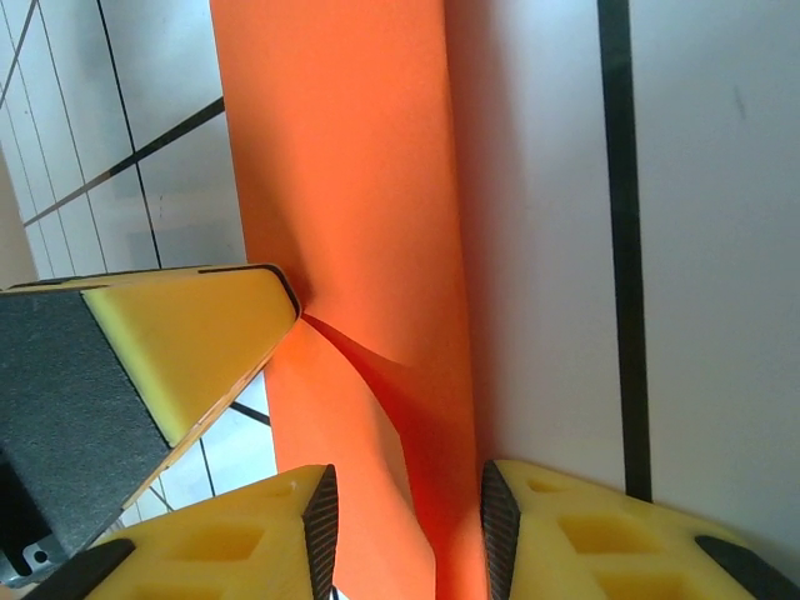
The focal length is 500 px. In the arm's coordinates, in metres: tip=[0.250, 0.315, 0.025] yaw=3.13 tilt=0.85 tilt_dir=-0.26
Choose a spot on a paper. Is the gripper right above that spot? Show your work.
Paper: pixel (351, 188)
Where the gripper would land: (454, 461)
Offset right in the image ≈ -0.027 m
Offset up in the image ≈ 0.054 m
Image right, in the arm's axes = (cos(yaw), sin(yaw)) = (cos(3.13), sin(3.13)) = (-1.000, 0.012)
Image up, in the arm's axes = (-sin(yaw), cos(yaw)) = (-0.012, -1.000)
Move = offset right × image right + offset up × image up = -0.027 × (-1.000, 0.012) + 0.054 × (-0.012, -1.000) = (0.026, -0.054) m
Target = tip + move = (0.250, 0.315) + (0.026, -0.054) = (0.276, 0.261) m
Distance to move = √(0.026² + (-0.054)²) = 0.060 m
Lined up (within 0.02 m)? 0.060 ≥ 0.02, so no
